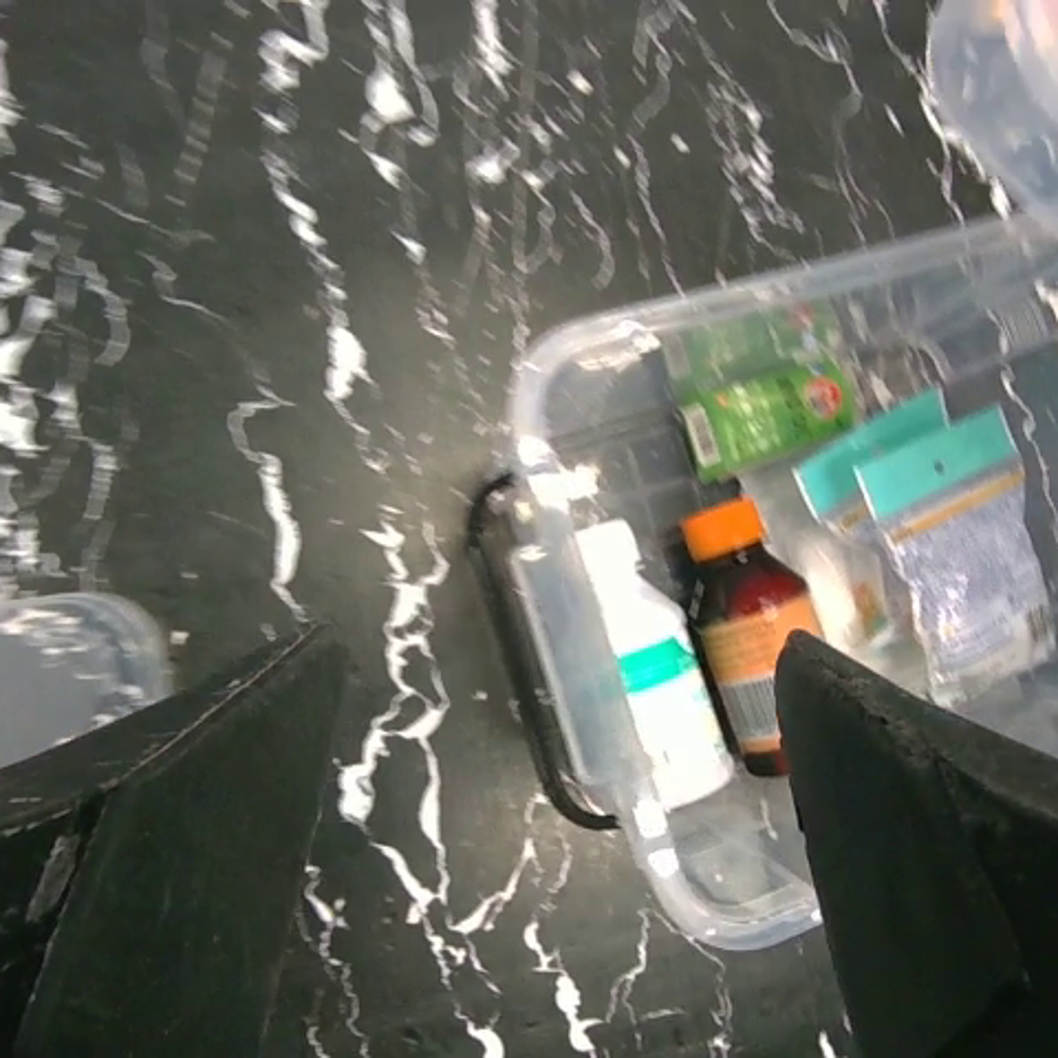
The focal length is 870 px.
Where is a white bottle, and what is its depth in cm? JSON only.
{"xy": [682, 739], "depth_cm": 29.5}
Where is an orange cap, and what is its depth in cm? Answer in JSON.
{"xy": [730, 527], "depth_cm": 31.2}
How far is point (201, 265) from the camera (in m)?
0.325
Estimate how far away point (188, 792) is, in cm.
9.0
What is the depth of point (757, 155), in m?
0.370
